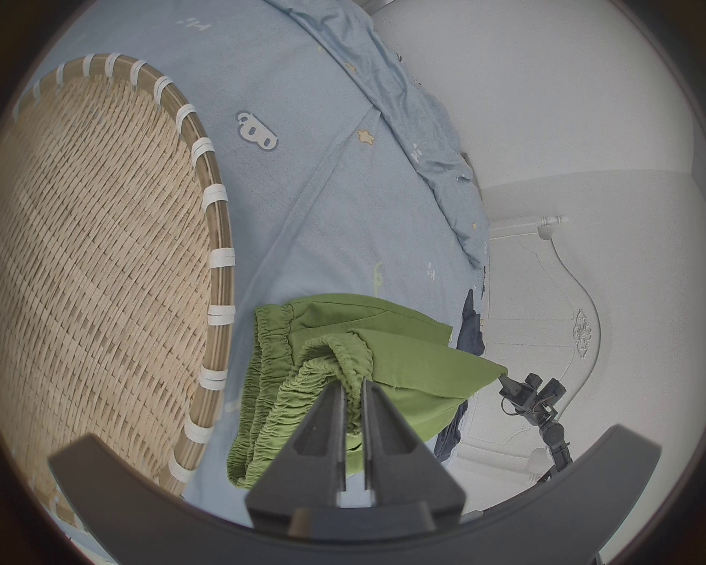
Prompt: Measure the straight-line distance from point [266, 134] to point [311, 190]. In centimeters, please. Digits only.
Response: 7.7

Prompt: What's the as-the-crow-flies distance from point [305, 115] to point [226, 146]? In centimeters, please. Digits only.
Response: 11.8

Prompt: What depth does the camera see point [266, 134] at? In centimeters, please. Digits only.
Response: 15.5

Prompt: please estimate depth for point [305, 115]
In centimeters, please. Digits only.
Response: 18.7

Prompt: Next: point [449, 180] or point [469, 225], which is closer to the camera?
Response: point [449, 180]

